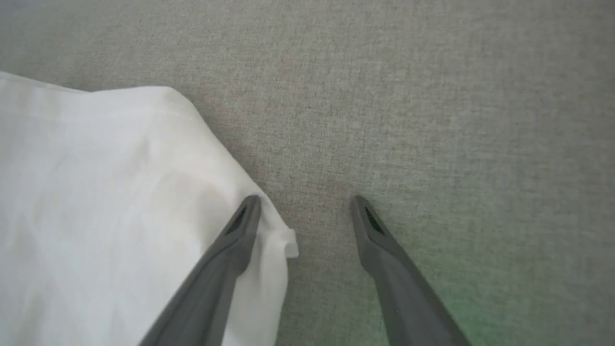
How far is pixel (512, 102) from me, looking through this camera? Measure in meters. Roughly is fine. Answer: 0.09 m
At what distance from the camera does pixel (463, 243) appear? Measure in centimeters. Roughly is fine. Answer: 9 cm
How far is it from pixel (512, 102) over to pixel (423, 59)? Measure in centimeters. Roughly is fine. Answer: 4 cm
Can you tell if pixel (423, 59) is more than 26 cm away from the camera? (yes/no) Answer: no
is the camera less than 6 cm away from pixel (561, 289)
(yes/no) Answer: no
